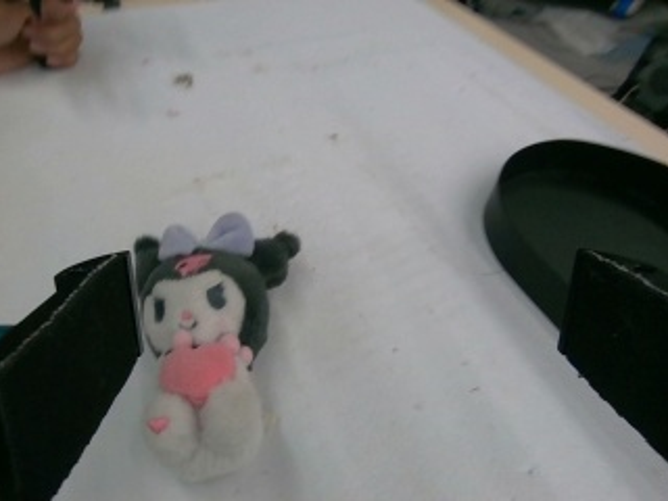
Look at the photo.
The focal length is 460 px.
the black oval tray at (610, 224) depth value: 34.7 centimetres
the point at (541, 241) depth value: 32.7 centimetres
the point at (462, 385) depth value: 24.6 centimetres
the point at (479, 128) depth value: 41.6 centimetres
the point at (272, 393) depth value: 23.0 centimetres
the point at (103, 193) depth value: 31.2 centimetres
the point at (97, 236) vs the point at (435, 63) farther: The point at (435, 63)
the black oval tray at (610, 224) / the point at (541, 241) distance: 6.3 centimetres
